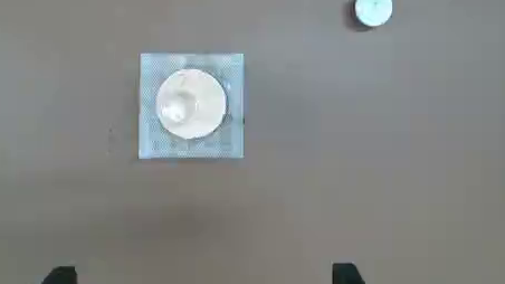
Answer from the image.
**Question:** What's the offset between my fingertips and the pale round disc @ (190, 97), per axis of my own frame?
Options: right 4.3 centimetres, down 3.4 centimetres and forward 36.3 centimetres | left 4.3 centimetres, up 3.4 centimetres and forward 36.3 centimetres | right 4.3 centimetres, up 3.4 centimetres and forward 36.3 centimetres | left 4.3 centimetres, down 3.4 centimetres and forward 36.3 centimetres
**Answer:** left 4.3 centimetres, up 3.4 centimetres and forward 36.3 centimetres

